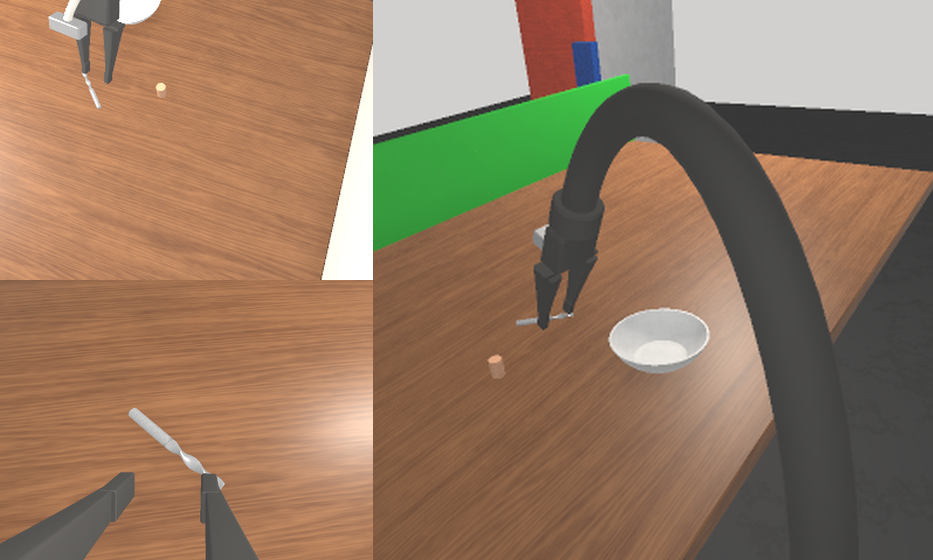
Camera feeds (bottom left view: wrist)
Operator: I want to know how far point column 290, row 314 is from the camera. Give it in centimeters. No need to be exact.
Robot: 18 cm
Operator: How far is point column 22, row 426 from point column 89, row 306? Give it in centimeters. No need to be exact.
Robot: 14 cm
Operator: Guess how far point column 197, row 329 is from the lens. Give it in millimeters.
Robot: 181 mm
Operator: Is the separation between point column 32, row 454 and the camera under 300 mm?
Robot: yep
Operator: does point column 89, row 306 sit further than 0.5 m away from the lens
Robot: nope
